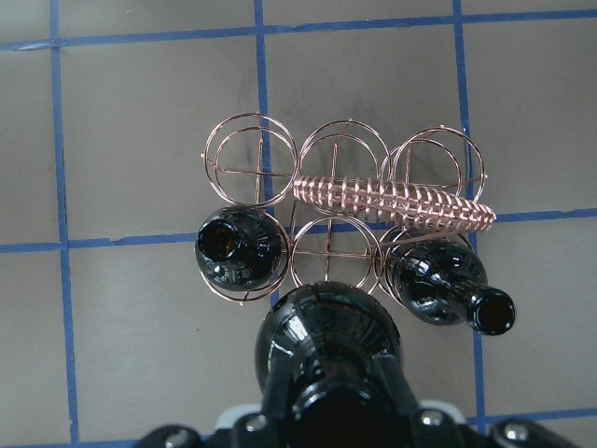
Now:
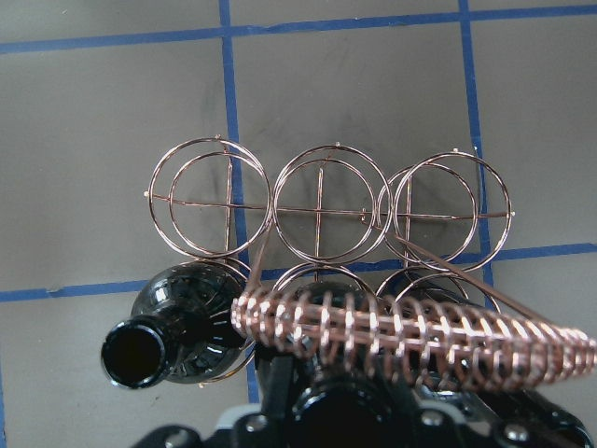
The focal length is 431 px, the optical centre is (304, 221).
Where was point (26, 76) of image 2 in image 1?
[96, 64]
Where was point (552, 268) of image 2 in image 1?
[527, 230]
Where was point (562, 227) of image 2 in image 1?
[536, 196]
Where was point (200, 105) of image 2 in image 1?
[237, 90]
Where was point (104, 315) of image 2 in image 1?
[156, 261]
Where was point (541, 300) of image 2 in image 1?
[517, 256]
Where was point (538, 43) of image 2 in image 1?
[519, 42]
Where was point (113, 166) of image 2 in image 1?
[165, 139]
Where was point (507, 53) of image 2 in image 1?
[493, 50]
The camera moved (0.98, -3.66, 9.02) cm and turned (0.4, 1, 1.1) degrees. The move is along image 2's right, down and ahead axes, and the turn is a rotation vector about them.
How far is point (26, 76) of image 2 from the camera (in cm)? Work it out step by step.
Match in image 1: (96, 64)
Lens distortion: small
Without the rotation = (96, 64) rotated by (-0.4, -1, -1.1) degrees = (84, 70)
Shift in x = 84 - 26 = 58 px
Pixels from centre = 84 - 304 = -220 px
Depth = (focal length · move right - pixels from centre · move ahead) / shift = (431 · 0.98 - (-220) · 9.02) / 58 = (422.38 - (-1984.4)) / 58 = 2406.78 / 58 = 41.5 cm
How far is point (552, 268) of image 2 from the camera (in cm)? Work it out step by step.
Match in image 1: (527, 230)
Lens distortion: small
Without the rotation = (527, 230) rotated by (-0.4, -1, -1.1) degrees = (518, 229)
Shift in y = 229 - 268 = -39 px
Pixels from centre = 229 - 221 = 8 px
Depth = (focal length · move down - pixels from centre · move ahead) / shift = (431 · (-3.66) - 8 · 9.02) / (-39) = (-1577.46 - 72.16) / (-39) = -1649.62 / (-39) = 42.3 cm
